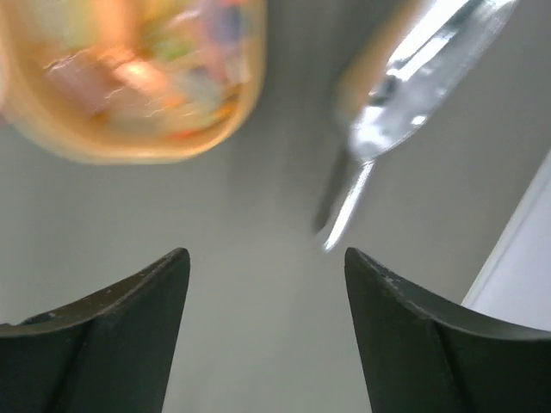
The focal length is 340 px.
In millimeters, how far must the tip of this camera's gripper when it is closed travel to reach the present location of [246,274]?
87

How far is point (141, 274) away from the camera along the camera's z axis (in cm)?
10.8

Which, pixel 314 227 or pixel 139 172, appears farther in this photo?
pixel 314 227

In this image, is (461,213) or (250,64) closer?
(250,64)

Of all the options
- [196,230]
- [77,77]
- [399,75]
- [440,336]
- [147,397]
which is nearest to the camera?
[440,336]

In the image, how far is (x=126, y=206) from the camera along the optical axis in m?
0.203

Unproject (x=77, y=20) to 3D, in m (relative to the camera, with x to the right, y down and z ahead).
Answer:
(-0.084, -0.081, 0.142)

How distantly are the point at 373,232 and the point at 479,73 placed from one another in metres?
0.111

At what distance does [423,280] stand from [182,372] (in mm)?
200

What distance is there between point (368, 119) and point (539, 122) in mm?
106

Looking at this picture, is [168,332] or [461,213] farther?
[461,213]

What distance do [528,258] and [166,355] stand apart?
0.830 feet

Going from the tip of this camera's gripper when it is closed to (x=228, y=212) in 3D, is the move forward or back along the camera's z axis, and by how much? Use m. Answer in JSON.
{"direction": "forward", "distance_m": 0.062}

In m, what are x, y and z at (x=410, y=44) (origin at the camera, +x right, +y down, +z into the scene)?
(0.071, -0.087, 0.177)

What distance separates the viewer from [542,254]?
23.6 cm

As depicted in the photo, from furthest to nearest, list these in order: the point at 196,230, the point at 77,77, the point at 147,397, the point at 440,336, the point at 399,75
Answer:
1. the point at 196,230
2. the point at 399,75
3. the point at 77,77
4. the point at 147,397
5. the point at 440,336

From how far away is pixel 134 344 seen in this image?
0.294 feet

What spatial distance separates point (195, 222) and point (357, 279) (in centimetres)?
11.9

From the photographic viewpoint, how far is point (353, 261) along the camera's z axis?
0.134 m

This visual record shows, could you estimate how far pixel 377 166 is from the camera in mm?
205

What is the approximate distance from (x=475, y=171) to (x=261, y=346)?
0.644ft

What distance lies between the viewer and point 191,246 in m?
0.219

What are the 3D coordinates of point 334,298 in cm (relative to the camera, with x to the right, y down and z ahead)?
(4.3, 6.5, 24.7)

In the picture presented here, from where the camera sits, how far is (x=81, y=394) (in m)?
0.066

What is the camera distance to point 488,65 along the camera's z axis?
7.27 inches

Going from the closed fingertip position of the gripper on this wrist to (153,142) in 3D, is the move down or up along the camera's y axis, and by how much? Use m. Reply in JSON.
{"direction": "up", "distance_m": 0.054}

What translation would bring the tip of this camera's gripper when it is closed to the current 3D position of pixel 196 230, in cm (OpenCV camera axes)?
(-4.6, -0.7, 6.5)
